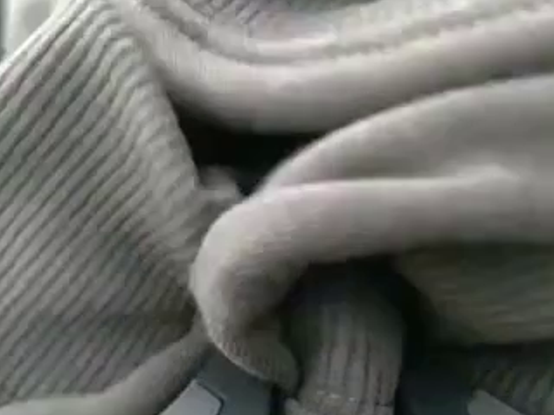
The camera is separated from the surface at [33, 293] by 8 cm.
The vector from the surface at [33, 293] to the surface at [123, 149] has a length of 3 cm.
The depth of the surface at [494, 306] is 8 cm.
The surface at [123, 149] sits 8 cm from the camera.
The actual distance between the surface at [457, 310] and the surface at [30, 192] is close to 6 cm.
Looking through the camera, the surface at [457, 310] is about 8 cm away.
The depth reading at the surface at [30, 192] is 8 cm.
